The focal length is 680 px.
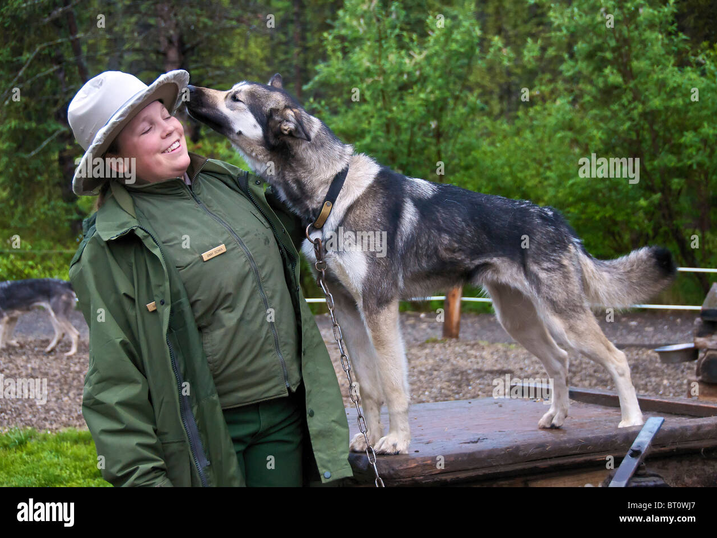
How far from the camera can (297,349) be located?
286cm

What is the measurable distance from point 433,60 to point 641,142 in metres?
3.93

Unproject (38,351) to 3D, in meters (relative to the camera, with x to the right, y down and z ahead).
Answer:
(-4.65, 1.20, 9.82)

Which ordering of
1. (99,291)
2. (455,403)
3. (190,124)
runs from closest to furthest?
(99,291)
(455,403)
(190,124)

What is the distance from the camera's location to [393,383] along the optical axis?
11.0 feet

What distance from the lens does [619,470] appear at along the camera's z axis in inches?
119

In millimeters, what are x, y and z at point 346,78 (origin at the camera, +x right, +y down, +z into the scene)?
(-231, -3601, 12851)

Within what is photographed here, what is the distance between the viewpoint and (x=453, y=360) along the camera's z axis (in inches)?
357

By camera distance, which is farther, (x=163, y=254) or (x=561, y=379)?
(x=561, y=379)

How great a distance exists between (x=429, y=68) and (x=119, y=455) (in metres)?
11.0

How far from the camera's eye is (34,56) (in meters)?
13.7

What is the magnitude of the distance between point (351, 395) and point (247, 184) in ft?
3.44

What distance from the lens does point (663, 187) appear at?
10.6 meters

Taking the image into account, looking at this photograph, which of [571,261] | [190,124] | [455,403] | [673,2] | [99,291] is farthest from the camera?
[190,124]

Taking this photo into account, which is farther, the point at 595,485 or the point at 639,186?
the point at 639,186

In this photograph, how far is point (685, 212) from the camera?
34.7ft

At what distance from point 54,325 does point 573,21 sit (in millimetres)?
9394

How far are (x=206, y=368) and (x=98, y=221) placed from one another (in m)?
0.68

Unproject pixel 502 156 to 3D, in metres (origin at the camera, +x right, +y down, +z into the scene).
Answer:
(2.66, -2.06, 12.50)

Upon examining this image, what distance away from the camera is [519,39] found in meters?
22.5

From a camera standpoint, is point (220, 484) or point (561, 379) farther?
point (561, 379)

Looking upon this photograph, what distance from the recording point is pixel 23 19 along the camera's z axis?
41.3 ft

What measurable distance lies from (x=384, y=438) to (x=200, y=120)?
1.84m
